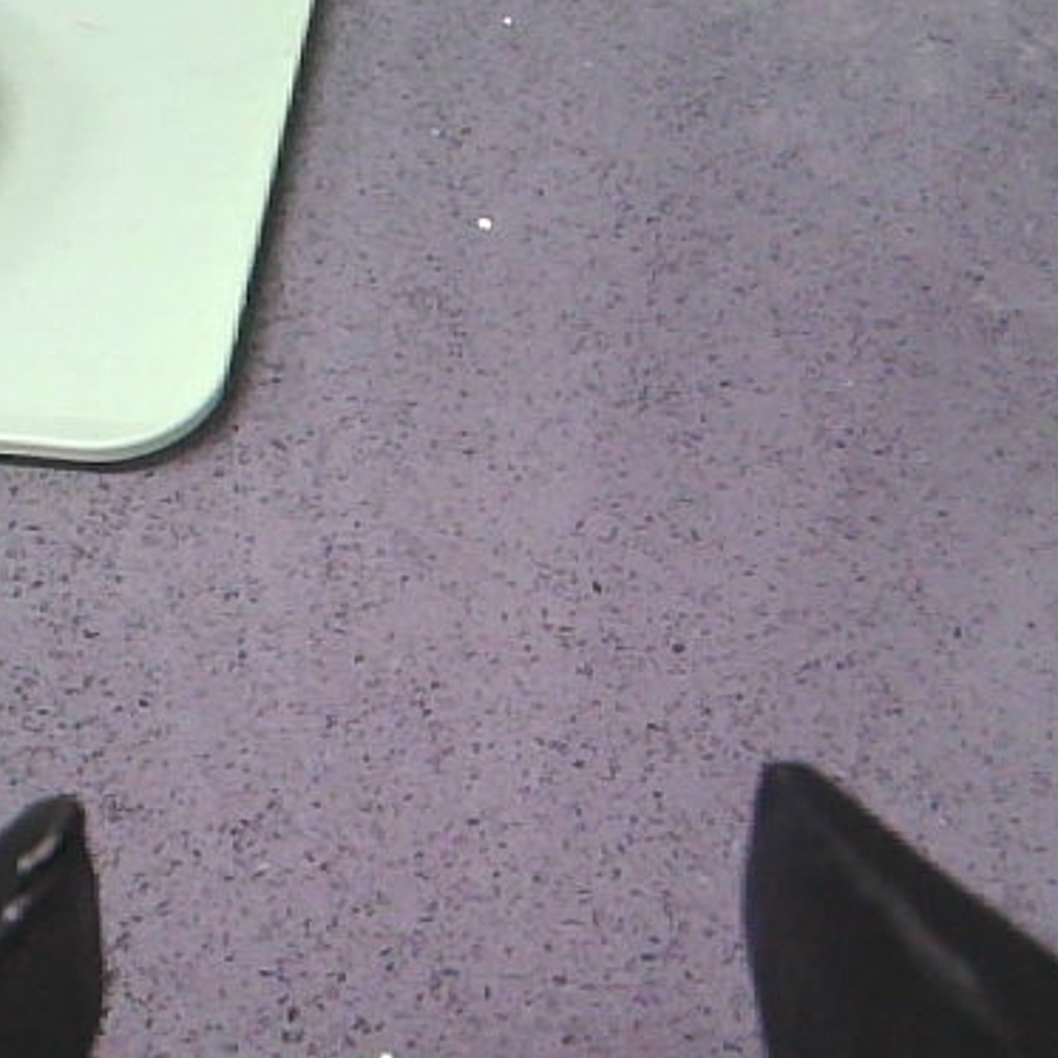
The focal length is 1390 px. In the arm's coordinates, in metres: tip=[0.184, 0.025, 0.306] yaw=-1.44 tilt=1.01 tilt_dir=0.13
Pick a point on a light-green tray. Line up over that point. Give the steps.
Light-green tray: at (41, 296)
Spot straight below the gripper: below the image
Error right in the image ≈ -0.118 m
Error up in the image ≈ 0.265 m
Image right, in the arm's axes = (cos(yaw), sin(yaw)) = (cos(-1.44), sin(-1.44)) = (0.130, -0.991)
Image up, in the arm's axes = (-sin(yaw), cos(yaw)) = (0.991, 0.130)
Move = error right × image right + error up × image up = -0.118 × (0.130, -0.991) + 0.265 × (0.991, 0.130) = (0.247, 0.151) m
New position = tip + move = (0.184, 0.025) + (0.247, 0.151) = (0.431, 0.176) m
Distance to move = √(0.247² + 0.151²) = 0.289 m
Lined up before the move (within 0.02 m)? 0.289 ≥ 0.02, so no
